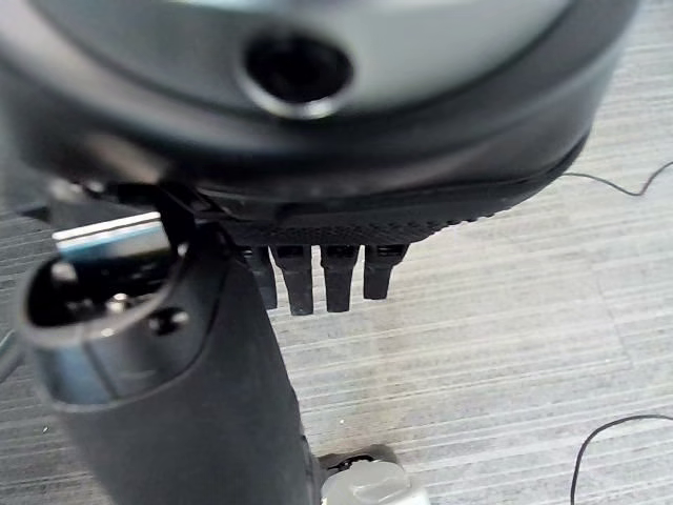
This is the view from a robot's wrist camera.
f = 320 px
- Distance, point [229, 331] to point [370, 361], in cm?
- That's roughly 54.4cm.
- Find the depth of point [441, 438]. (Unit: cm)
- About 53.0cm from the camera.
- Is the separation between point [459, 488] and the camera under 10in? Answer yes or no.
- no
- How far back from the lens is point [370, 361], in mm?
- It's 578mm away.
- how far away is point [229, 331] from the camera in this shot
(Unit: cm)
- I'd say 6.6cm.
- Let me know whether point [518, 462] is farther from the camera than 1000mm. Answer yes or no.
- no
